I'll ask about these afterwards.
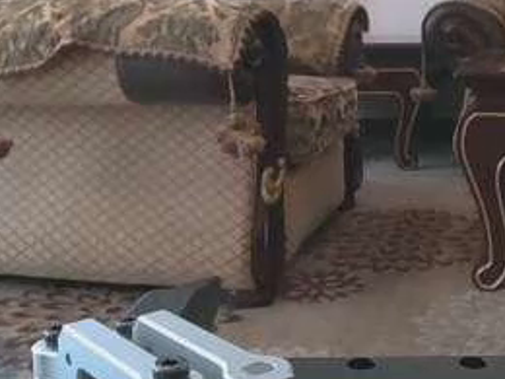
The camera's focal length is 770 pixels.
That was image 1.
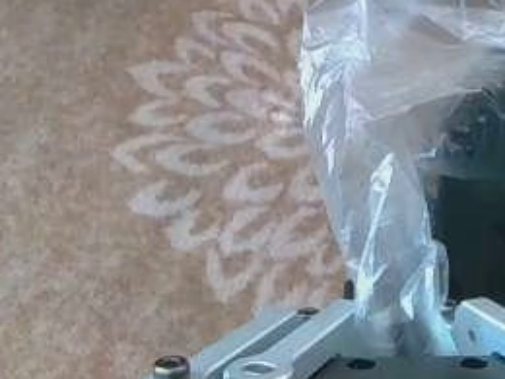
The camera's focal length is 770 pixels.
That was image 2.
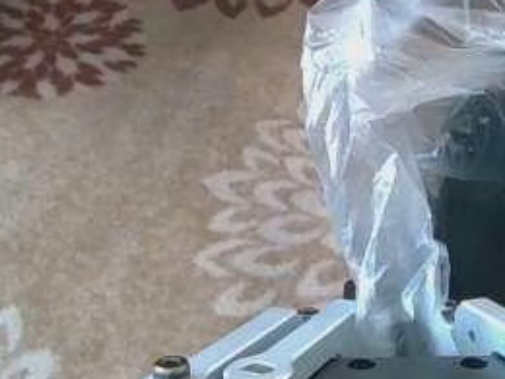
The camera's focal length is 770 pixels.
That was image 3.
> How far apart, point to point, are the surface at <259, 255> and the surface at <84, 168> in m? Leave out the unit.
0.21
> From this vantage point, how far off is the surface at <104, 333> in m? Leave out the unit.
0.68
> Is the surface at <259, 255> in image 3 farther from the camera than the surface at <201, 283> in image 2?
yes
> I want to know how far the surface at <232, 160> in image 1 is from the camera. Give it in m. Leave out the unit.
1.65
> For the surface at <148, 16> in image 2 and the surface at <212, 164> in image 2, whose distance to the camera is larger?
surface at <148, 16> in image 2
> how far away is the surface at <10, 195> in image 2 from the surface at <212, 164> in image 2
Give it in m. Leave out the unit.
0.16
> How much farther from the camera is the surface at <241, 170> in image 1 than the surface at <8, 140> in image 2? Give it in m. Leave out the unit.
1.00
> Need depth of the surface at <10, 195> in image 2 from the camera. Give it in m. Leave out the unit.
0.62
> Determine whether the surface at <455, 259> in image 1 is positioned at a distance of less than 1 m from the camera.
no
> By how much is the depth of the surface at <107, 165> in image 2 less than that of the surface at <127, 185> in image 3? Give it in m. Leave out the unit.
0.14
